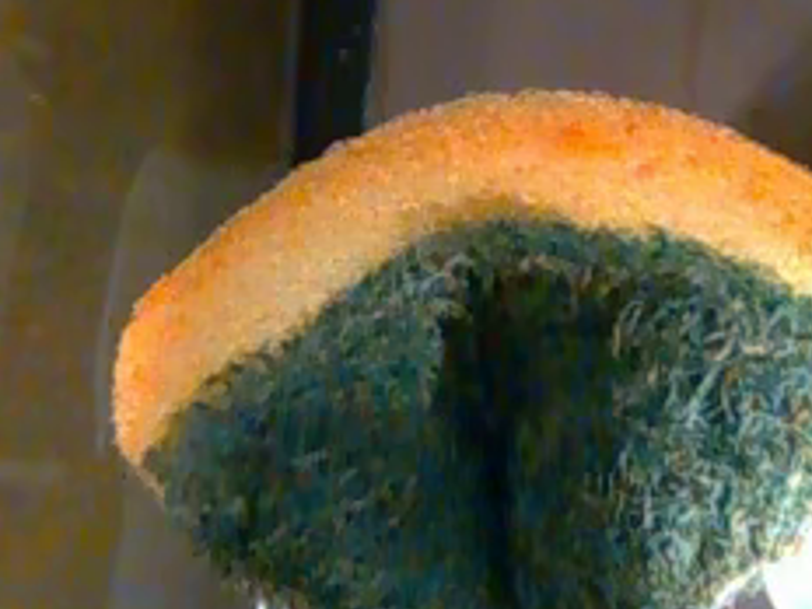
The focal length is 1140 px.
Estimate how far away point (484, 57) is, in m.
0.238
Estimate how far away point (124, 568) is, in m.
0.244
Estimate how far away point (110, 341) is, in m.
0.229
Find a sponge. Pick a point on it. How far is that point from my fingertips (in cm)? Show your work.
Where the fingertips would meet: pixel (547, 555), depth ~ 9.5 cm
Sponge: pixel (523, 372), depth ~ 7.6 cm
Ahead = object depth - fingertip depth = 7.6 - 9.5 = -1.9 cm
Right of the fingertips ~ -0.1 cm
Down from the fingertips ~ -1.9 cm
Straight-line distance = sqrt(ahead**2 + right**2 + down**2) = sqrt((-1.9)**2 + (-0.1)**2 + (-1.9)**2) = 2.7 cm
